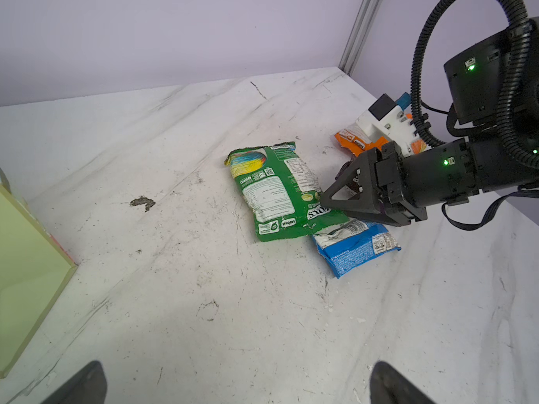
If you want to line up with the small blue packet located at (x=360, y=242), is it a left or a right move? Right.
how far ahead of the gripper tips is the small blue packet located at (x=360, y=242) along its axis Approx. 23.4 cm.
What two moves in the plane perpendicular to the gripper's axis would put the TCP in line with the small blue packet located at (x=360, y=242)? Right 16.0 cm and down 8.1 cm.
